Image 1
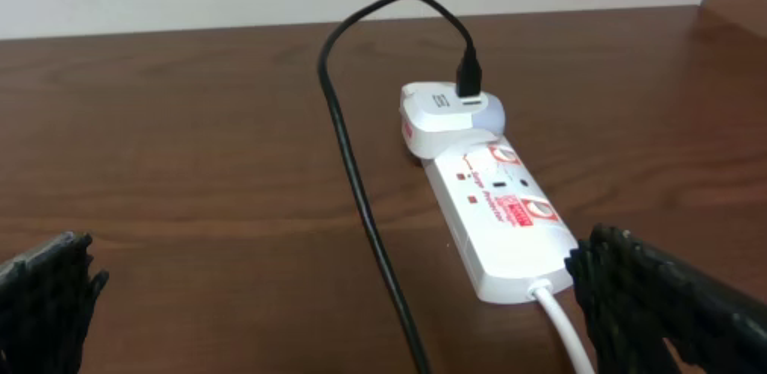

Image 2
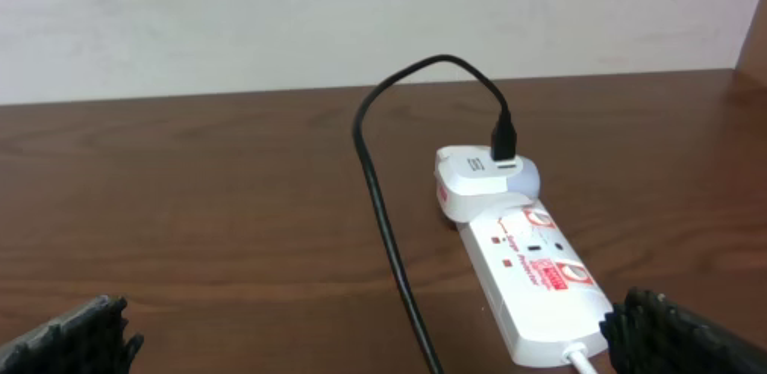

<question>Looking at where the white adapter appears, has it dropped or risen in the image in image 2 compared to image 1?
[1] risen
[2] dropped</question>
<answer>2</answer>
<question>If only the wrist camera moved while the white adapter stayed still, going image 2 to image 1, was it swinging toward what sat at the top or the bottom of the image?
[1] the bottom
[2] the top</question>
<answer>1</answer>
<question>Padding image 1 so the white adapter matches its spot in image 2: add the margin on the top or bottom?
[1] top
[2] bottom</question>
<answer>1</answer>
